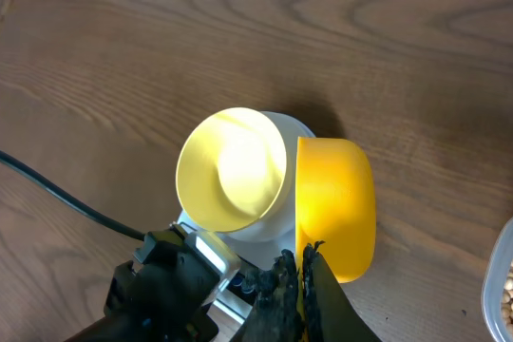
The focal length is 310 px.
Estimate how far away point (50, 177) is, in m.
0.507
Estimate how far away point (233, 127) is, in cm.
31.7
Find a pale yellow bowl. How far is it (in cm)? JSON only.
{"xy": [233, 158], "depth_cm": 33.5}
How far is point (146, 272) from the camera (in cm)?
22.3
